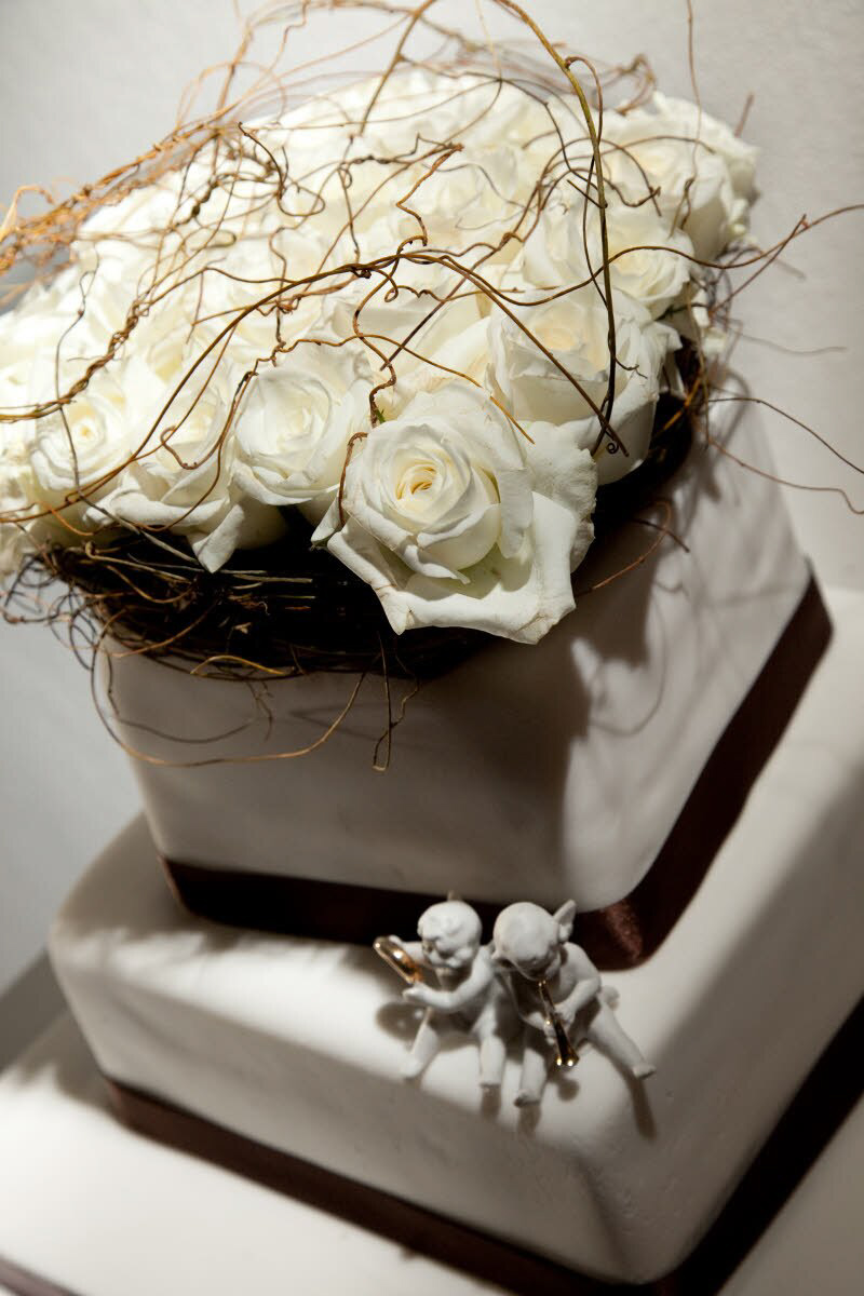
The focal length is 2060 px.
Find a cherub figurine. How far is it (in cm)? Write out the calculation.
Pixel: (564, 989)
Opposite edges: (520, 903), (638, 1077)
Size in pixels = sqrt((638 - 520)^2 + (1077 - 903)^2) = 210 px
True size: about 6.0 cm
Distance = focal length * true size / size in pixels = 2060 * 6.0 / 210 = 58.9 cm
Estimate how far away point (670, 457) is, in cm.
63.2
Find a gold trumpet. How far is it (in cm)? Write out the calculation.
Pixel: (558, 1028)
Opposite edges: (540, 981), (569, 1069)
Size in pixels = sqrt((569 - 540)^2 + (1069 - 981)^2) = 93 px
True size: about 2.6 cm
Distance = focal length * true size / size in pixels = 2060 * 2.6 / 93 = 57.6 cm
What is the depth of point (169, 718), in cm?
64.2
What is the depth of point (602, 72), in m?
0.724
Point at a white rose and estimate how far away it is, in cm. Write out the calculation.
Pixel: (461, 520)
Opposite edges: (350, 462), (570, 569)
Size in pixels = sqrt((570 - 350)^2 + (569 - 462)^2) = 245 px
True size: about 6.2 cm
Distance = focal length * true size / size in pixels = 2060 * 6.2 / 245 = 52.1 cm
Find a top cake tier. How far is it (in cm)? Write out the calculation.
Pixel: (489, 738)
Opposite edges: (169, 856), (806, 588)
Size in pixels = sqrt((806 - 169)^2 + (856 - 588)^2) = 691 px
True size: about 20.8 cm
Distance = focal length * true size / size in pixels = 2060 * 20.8 / 691 = 62.0 cm
